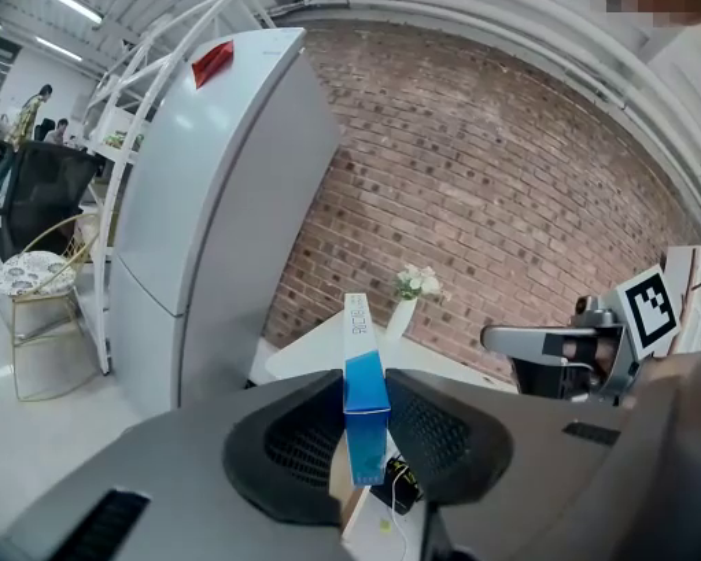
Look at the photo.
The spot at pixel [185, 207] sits 43.7 centimeters from the camera.
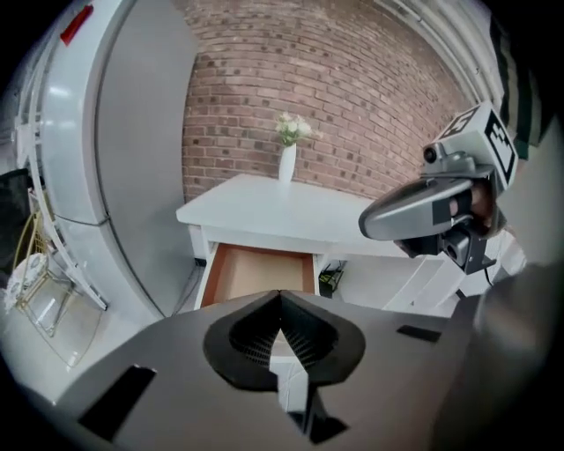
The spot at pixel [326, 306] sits 7.7 centimeters from the camera.
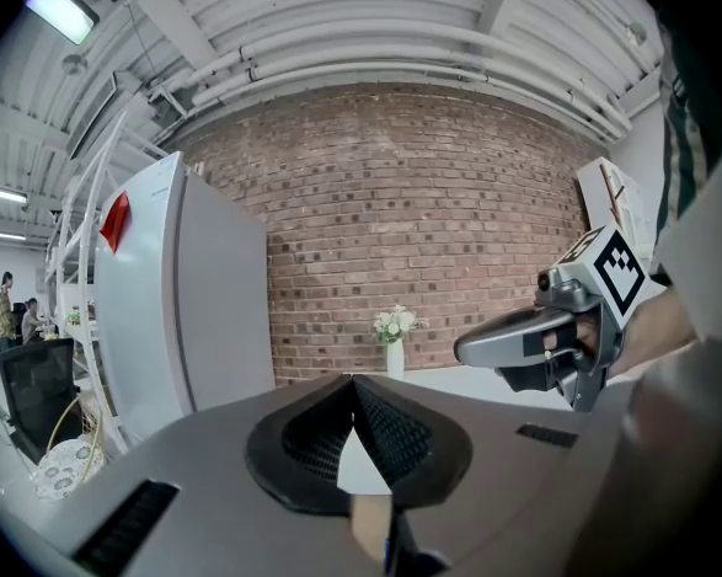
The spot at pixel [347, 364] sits 89.9 centimeters from the camera.
